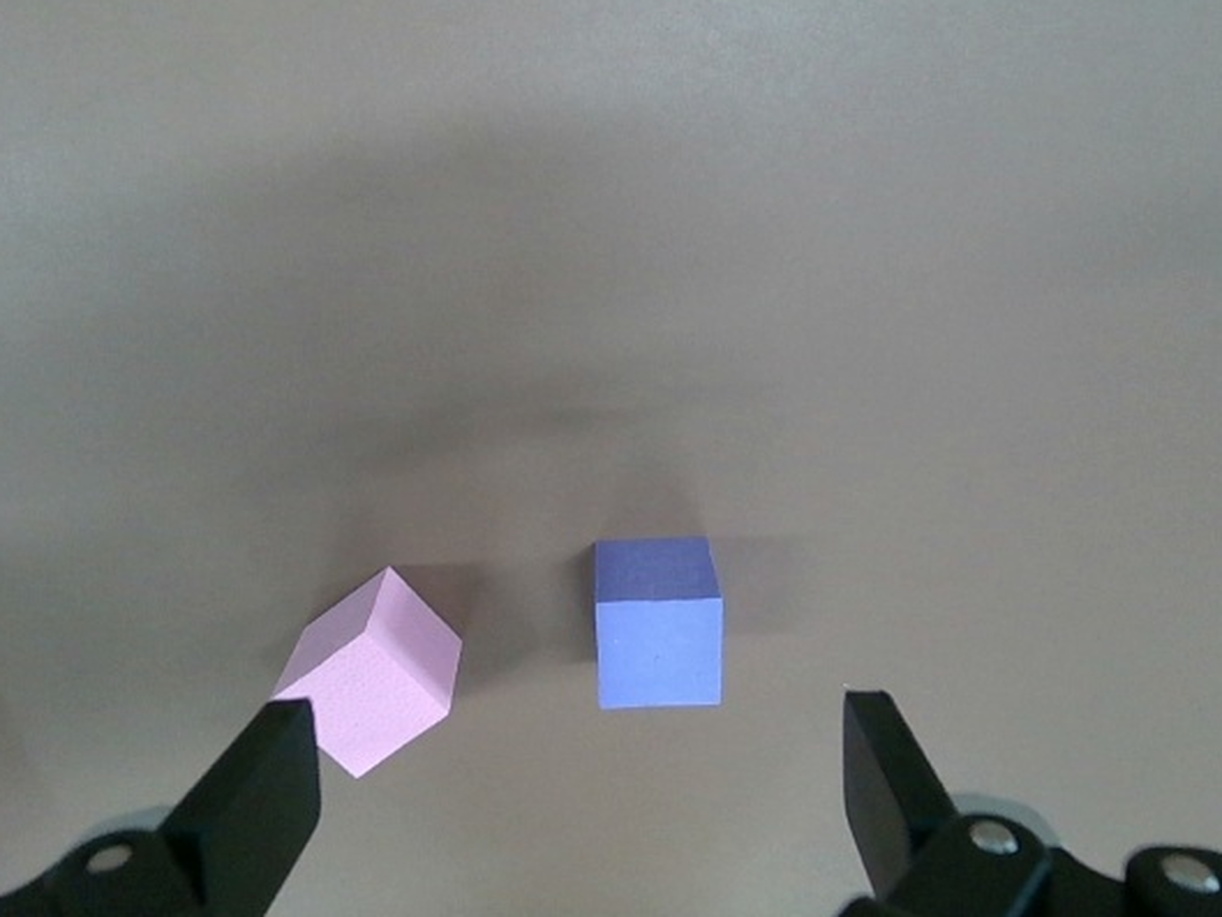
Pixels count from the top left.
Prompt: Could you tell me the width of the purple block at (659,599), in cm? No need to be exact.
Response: 6 centimetres

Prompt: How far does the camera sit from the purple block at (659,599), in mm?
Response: 419 millimetres

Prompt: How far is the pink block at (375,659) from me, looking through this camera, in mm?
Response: 413 millimetres

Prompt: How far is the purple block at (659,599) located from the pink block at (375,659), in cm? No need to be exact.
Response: 13 centimetres

